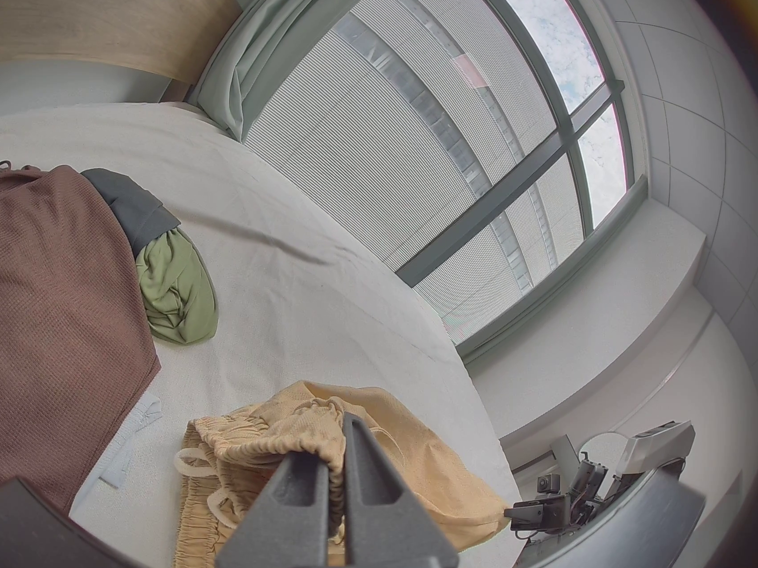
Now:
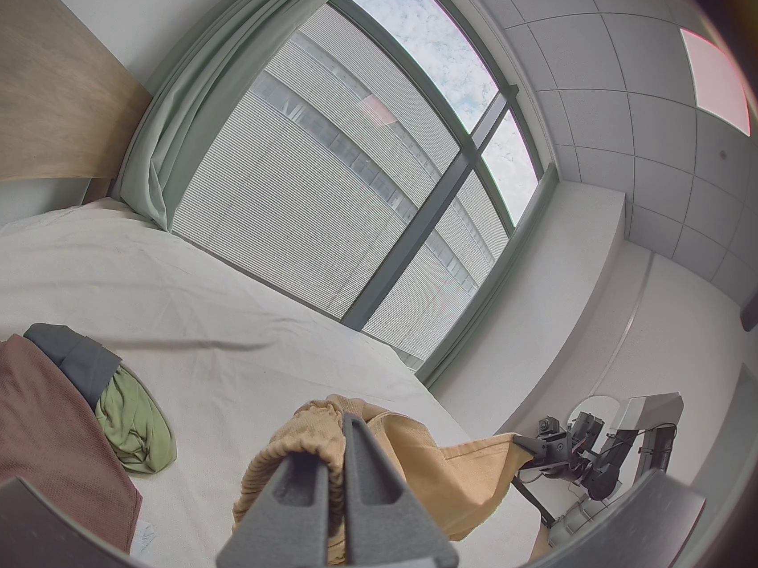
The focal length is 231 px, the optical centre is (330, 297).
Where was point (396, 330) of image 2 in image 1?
[443, 302]
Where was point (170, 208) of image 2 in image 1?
[247, 121]
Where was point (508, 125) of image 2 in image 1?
[605, 127]
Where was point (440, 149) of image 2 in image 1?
[529, 129]
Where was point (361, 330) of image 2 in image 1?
[412, 287]
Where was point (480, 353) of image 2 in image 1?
[518, 352]
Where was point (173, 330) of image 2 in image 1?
[237, 220]
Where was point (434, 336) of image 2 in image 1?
[478, 321]
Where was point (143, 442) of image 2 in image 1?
[182, 304]
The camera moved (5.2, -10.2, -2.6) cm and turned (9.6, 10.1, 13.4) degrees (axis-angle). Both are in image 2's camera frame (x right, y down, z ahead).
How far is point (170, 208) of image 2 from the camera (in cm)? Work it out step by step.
In image 1: (247, 121)
Lens distortion: too large to triangulate
Estimated depth: about 86.9 cm
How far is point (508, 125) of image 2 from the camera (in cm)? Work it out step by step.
In image 1: (605, 127)
Lens distortion: too large to triangulate
Estimated depth: about 145.1 cm
